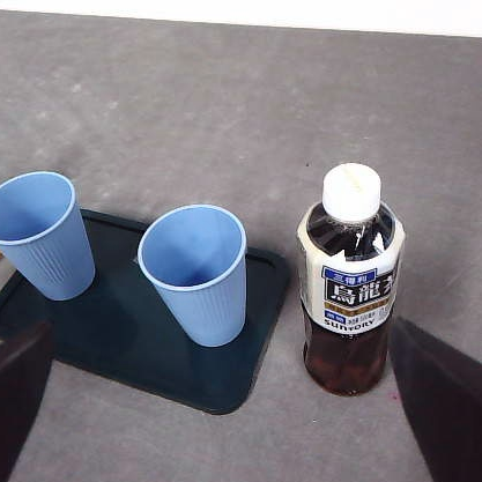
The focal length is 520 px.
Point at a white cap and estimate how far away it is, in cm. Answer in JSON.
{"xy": [351, 192], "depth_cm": 27.8}
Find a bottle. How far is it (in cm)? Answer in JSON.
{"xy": [351, 235], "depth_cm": 28.9}
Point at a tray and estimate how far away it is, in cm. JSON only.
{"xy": [117, 333], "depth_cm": 47.0}
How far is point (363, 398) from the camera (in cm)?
40.8
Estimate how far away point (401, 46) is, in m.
0.714
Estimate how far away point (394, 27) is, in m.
0.738
